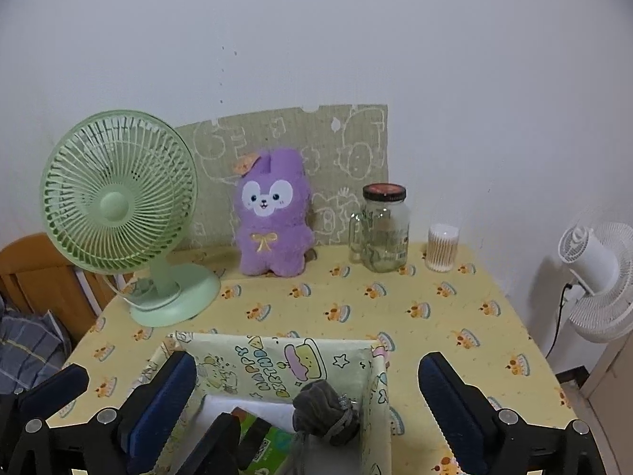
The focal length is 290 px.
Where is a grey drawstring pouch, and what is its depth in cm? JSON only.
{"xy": [323, 414], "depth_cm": 22.0}
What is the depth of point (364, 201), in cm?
46.2
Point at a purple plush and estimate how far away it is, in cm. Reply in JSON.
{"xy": [273, 238], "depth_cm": 47.7}
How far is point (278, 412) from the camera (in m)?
0.26
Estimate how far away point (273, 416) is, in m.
0.26
